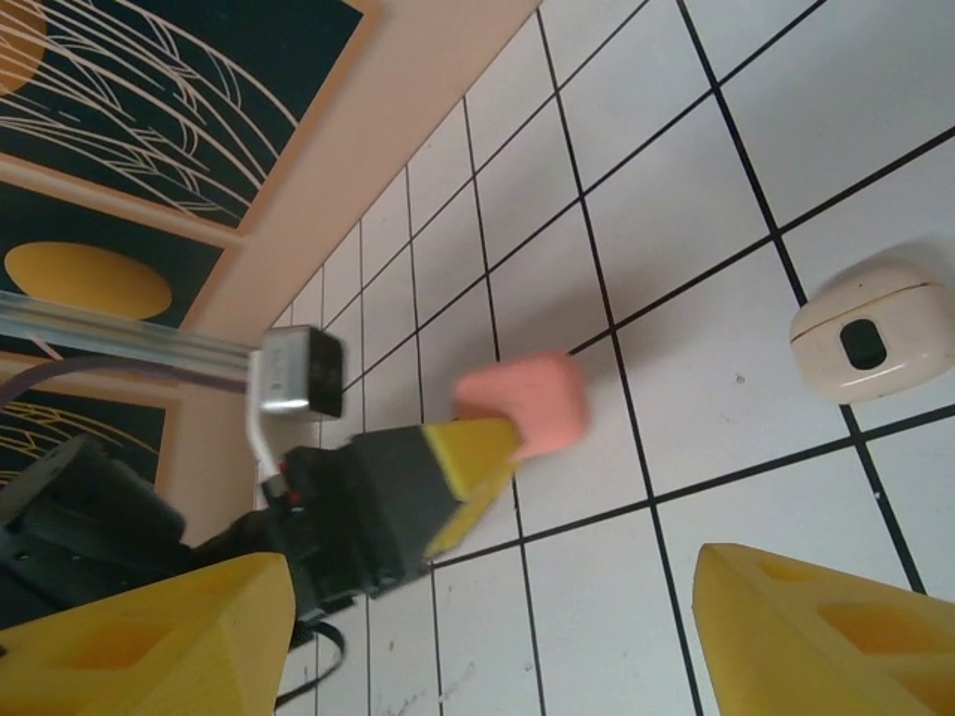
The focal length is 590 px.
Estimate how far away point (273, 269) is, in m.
0.749
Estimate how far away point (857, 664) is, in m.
0.057
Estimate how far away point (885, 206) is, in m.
0.237
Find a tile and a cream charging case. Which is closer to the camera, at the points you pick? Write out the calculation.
Tile: at (854, 88), depth ≈ 25.7 cm
Cream charging case: at (876, 334), depth ≈ 20.9 cm
Compare the depths: 20.9 < 25.7
Closer to the camera: cream charging case
